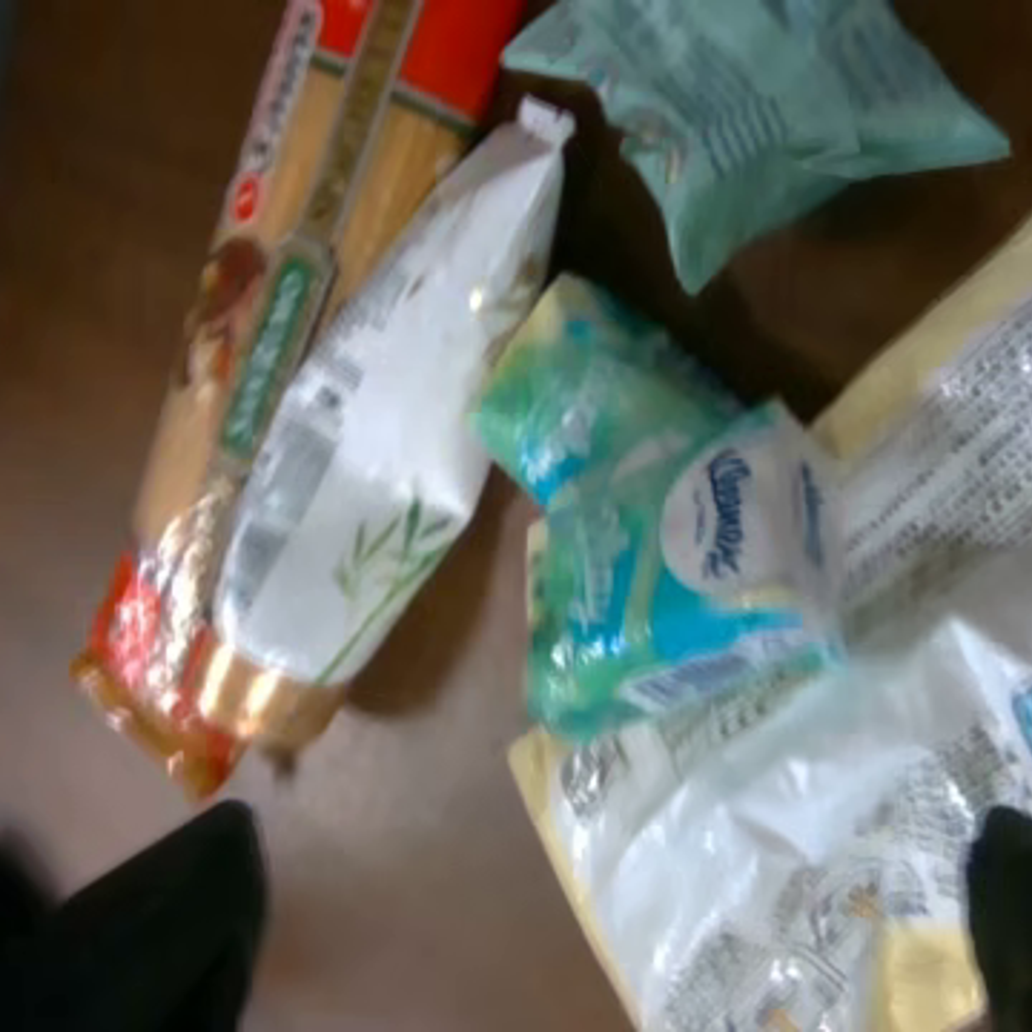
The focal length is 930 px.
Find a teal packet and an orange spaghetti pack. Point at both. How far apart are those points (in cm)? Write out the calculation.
Teal packet: pixel (686, 560), depth: about 17.9 cm
Orange spaghetti pack: pixel (374, 96), depth: about 27.7 cm
Offset in the image plane: about 15.9 cm
Depth offset = 27.7 - 17.9 = 9.8 cm
Distance = sqrt(offset in the image plane^2 + depth offset^2) = sqrt(15.9^2 + 9.8^2) = 18.7 cm
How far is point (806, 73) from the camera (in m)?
0.199
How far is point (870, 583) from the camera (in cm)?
19.6
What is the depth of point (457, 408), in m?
0.265
